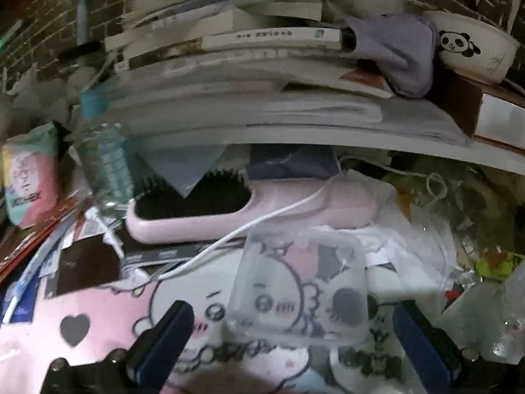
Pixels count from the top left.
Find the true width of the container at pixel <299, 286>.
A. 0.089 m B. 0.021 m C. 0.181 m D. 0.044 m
A. 0.089 m
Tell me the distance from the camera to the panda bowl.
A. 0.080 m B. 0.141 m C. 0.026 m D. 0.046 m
B. 0.141 m
